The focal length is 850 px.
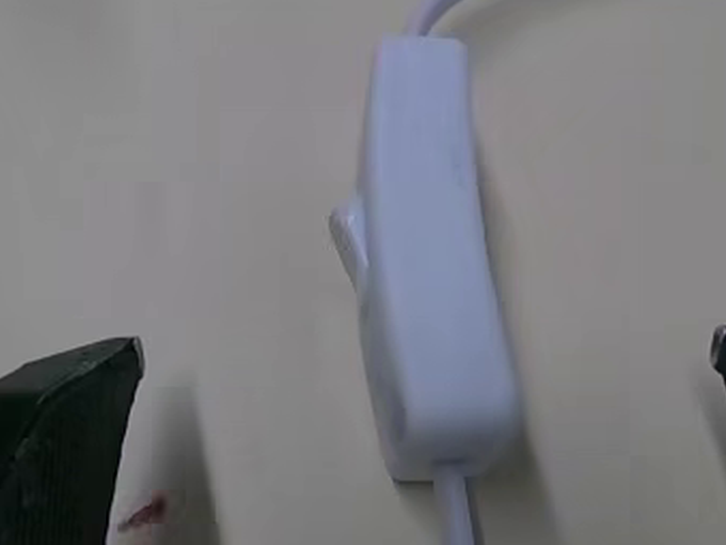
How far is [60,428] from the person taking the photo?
76 millimetres

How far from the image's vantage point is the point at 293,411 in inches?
4.71

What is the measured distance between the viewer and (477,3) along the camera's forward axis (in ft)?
0.51

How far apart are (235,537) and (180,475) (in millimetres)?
12

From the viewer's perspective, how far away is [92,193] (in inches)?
5.37

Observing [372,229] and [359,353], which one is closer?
[372,229]

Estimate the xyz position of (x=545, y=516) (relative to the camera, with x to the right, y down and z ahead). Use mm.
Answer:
(24, 33, 113)

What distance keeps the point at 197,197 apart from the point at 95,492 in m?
0.06

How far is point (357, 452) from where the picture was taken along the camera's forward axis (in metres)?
0.12

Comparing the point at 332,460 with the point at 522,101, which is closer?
the point at 332,460

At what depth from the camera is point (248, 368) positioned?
4.83 inches

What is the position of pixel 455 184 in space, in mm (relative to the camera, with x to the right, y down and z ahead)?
(12, -11, 109)

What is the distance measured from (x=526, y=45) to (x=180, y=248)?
0.07 meters

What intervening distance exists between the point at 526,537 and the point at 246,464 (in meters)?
0.04

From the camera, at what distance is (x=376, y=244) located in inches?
3.77

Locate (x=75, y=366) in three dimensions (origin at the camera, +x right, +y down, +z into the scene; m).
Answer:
(-0.029, 0.010, 0.084)

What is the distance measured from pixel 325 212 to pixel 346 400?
0.03 meters

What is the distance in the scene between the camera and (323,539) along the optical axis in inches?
4.37

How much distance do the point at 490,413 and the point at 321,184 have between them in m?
0.06

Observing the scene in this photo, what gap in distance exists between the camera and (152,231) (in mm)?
133
